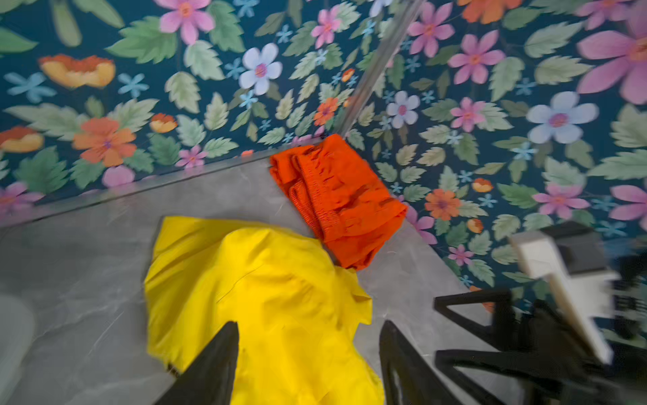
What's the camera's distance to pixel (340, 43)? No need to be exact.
49 centimetres.
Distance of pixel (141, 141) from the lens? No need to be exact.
37 centimetres.
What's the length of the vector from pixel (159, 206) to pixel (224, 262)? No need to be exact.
18 centimetres.
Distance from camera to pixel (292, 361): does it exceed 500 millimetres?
No.
